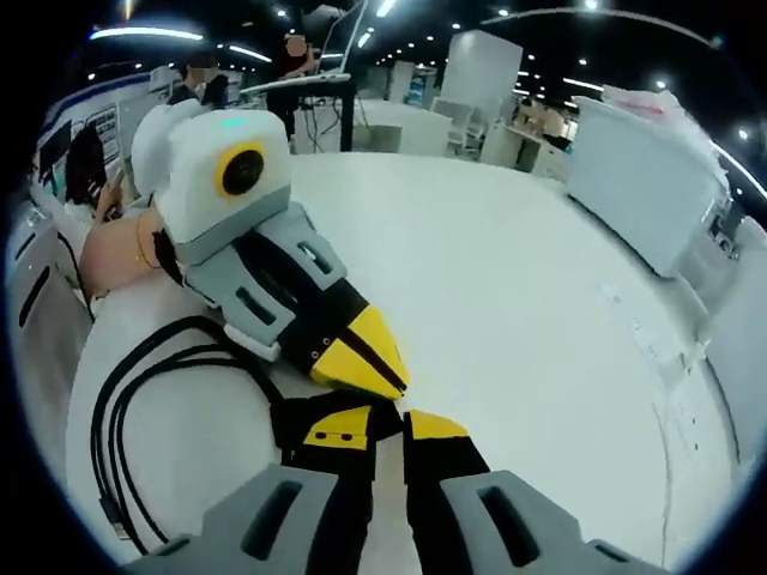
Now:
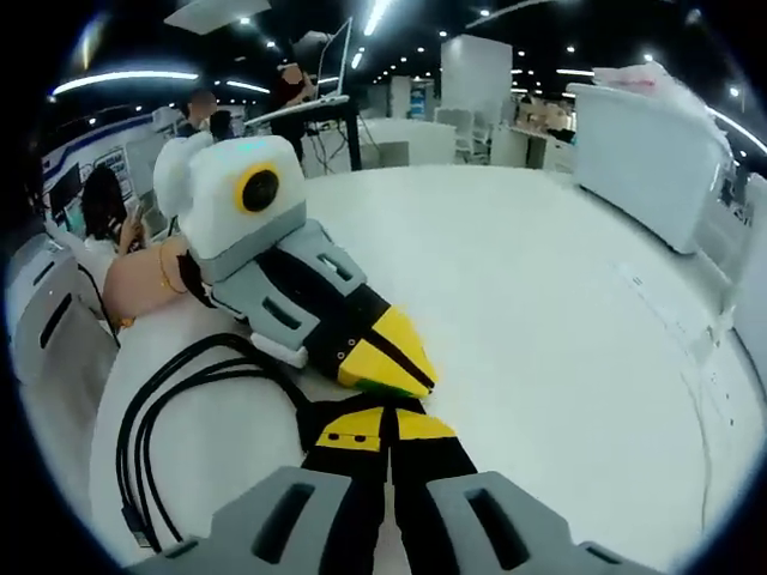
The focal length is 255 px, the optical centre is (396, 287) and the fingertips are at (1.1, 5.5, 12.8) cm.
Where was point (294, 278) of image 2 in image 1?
[271, 267]
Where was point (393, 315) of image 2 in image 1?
[370, 315]
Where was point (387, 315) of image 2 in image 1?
[364, 314]
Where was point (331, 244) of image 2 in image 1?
[313, 232]
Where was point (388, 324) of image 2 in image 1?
[365, 323]
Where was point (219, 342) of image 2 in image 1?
[193, 324]
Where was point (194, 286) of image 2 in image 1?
[169, 265]
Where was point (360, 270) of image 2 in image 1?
[340, 262]
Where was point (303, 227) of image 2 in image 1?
[286, 210]
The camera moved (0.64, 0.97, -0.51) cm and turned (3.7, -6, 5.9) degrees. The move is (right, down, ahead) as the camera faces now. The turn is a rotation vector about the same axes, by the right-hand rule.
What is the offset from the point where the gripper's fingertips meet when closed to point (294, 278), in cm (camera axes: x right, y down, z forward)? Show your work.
Same point in image 1: (271, 267)
Lens distortion: small
Without the rotation = (271, 267) rotated by (-3.7, 6, -5.9) degrees = (302, 295)
Disparity in y = 295 - 278 = 17 px
Pixels from centre = 295 - 287 = 8 px
Depth = (focal length * move down - pixels from centre * move ahead) / disparity = (255 * 0.97 - 8 * (-0.51)) / 17 = (247.35 - (-4.08)) / 17 = 251.43 / 17 = 14.8 cm
Right of the camera ~ -6.3 cm
Down from the camera ~ -0.6 cm
From the fingertips = (right, down, depth) - fingertips = (-6.3, -0.6, 14.8) - (1.1, 5.5, 12.8) = (-7.4, -6.1, 2.0) cm
Is that point where the fingertips would close? no
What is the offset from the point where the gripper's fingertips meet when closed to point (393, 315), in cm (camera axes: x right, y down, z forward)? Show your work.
Same point in image 1: (370, 315)
Lens distortion: small
Without the rotation = (370, 315) rotated by (-3.7, 6, -5.9) degrees = (401, 333)
Disparity in y = 333 - 315 = 18 px
Pixels from centre = 333 - 287 = 46 px
Depth = (focal length * move down - pixels from centre * move ahead) / disparity = (255 * 0.97 - 46 * (-0.51)) / 18 = (247.35 - (-23.46)) / 18 = 270.81 / 18 = 15.0 cm
Right of the camera = (x - centre x) * depth / focal length = (393 - 396) * 15.0 / 255 = -0.2 cm
Down from the camera = (y - centre y) * depth / focal length = (315 - 287) * 15.0 / 255 = 1.6 cm
From the fingertips = (right, down, depth) - fingertips = (-0.2, 1.6, 15.0) - (1.1, 5.5, 12.8) = (-1.3, -3.9, 2.2) cm
Is that point where the fingertips would close? no
